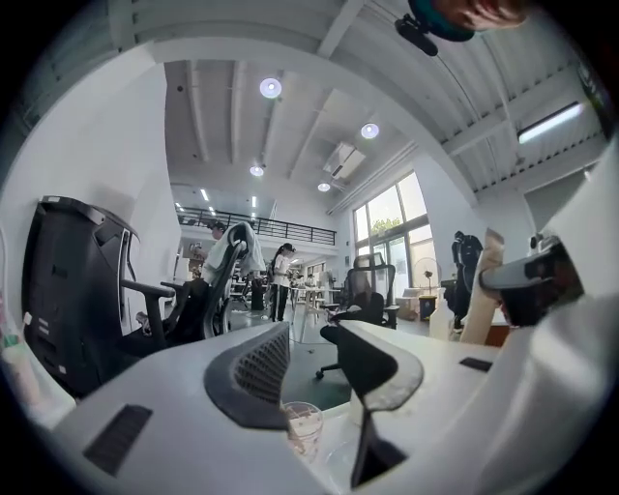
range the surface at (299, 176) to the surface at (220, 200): 3.78 m
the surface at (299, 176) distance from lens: 6.22 m
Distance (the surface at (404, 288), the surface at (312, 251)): 3.75 m
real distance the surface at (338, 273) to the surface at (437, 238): 3.99 m
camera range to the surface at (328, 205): 7.01 m
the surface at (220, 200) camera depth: 5.82 m
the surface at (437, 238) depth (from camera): 2.99 m
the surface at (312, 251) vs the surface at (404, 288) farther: The surface at (312, 251)
